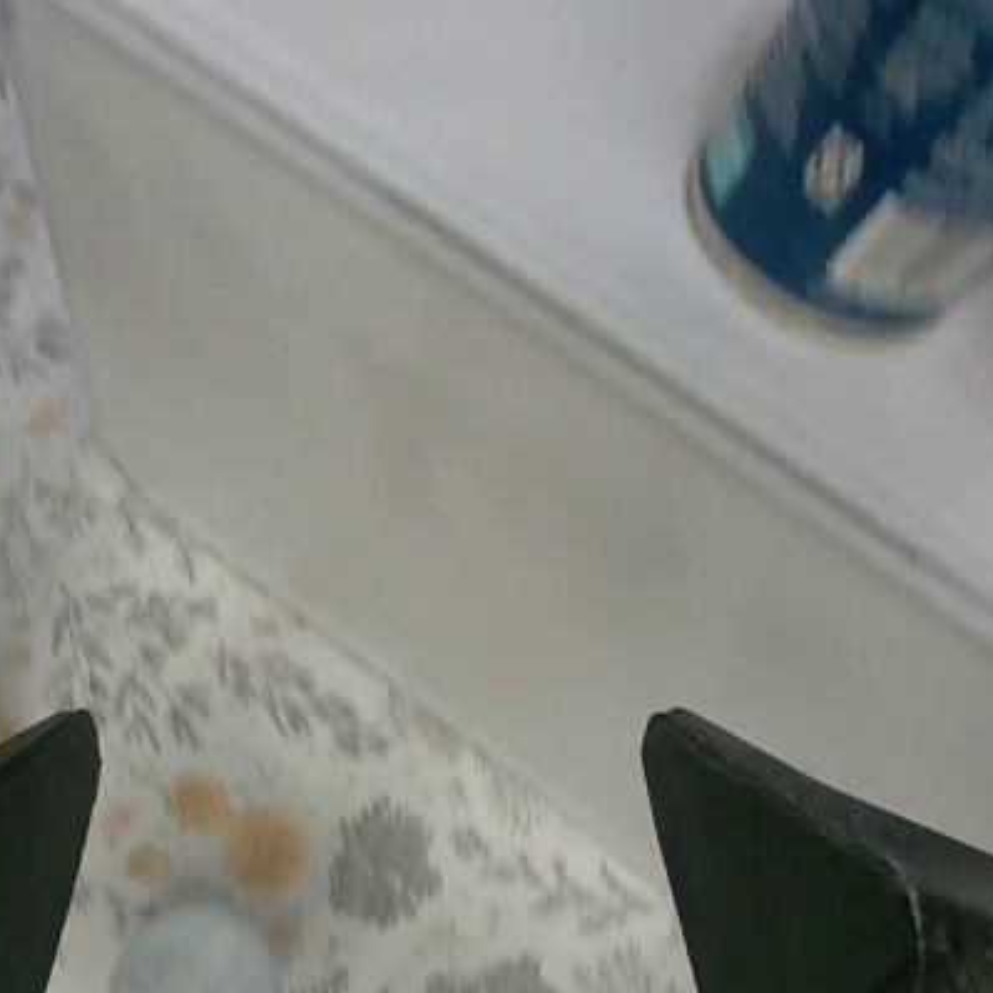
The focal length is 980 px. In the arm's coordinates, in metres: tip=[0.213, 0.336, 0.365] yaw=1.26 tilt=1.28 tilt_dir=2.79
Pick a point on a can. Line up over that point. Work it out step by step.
Can: at (897, 135)
Going straight down, the gripper lands at: (293, 928)
Offset right in the picture ≈ 0.116 m
Offset up in the picture ≈ 0.137 m
Picture right, in the arm's axes = (cos(yaw), sin(yaw)) = (cos(1.26), sin(1.26)) = (0.306, 0.952)
Picture up, in the arm's axes = (-sin(yaw), cos(yaw)) = (-0.952, 0.306)
Move = offset right * picture right + offset up * picture up = 0.116 * (0.306, 0.952) + 0.137 * (-0.952, 0.306) = (-0.095, 0.152) m
Goal = tip + move = (0.213, 0.336) + (-0.095, 0.152) = (0.118, 0.488) m
Distance to move = sqrt((-0.095)^2 + 0.152^2) = 0.179 m
Lined up before moving (within 0.02 m)? 0.179 >= 0.02, so no
